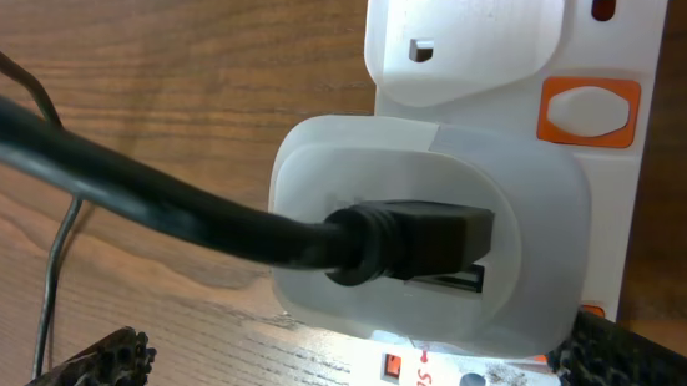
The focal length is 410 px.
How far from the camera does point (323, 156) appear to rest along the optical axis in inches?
3.35

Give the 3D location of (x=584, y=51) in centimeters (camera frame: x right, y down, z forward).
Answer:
(5.5, -3.2, 9.5)

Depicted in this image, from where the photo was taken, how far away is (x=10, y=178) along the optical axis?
0.791ft

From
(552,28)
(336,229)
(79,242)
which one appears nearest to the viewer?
(336,229)

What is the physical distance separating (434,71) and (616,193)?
5.2 cm

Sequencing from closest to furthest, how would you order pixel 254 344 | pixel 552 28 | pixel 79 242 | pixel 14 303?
pixel 552 28 < pixel 254 344 < pixel 79 242 < pixel 14 303

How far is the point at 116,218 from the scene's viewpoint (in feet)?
0.660

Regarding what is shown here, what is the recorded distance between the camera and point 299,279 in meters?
0.088

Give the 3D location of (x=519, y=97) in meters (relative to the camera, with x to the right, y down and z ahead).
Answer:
(0.042, -0.023, 0.098)

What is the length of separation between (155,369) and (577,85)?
0.690 ft

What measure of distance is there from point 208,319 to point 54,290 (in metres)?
0.118

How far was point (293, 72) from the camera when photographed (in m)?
0.155

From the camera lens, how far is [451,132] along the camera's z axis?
80 mm

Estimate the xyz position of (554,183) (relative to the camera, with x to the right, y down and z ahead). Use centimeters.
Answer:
(3.7, -0.2, 7.2)

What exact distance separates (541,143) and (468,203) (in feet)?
0.063

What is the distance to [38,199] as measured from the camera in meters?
0.229

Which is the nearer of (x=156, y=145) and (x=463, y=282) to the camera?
(x=463, y=282)

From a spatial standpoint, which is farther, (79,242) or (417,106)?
(79,242)

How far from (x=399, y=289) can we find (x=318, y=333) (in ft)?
0.282

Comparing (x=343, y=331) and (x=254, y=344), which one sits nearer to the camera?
(x=343, y=331)

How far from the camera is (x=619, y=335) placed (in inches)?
3.07

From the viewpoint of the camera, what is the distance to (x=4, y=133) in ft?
0.101
